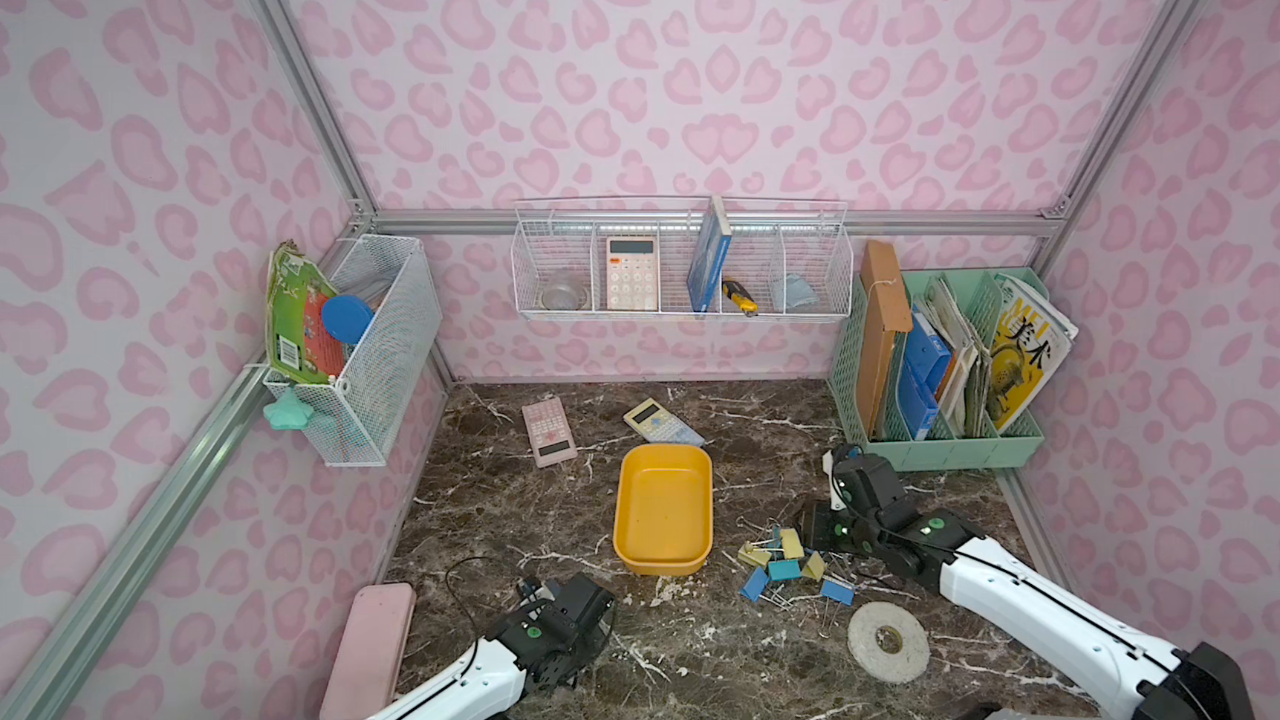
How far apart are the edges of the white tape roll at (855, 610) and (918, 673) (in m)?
0.120
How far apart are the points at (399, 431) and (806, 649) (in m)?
0.714
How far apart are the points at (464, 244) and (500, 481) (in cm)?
44.8
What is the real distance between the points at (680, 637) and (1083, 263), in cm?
92.7
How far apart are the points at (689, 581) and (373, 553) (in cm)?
57.5
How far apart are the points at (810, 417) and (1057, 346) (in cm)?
44.4
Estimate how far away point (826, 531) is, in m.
0.739
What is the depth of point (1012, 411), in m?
1.044
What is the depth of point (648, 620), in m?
0.891
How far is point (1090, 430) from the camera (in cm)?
95.2
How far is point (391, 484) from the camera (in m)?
1.070
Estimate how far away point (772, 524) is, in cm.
99.1
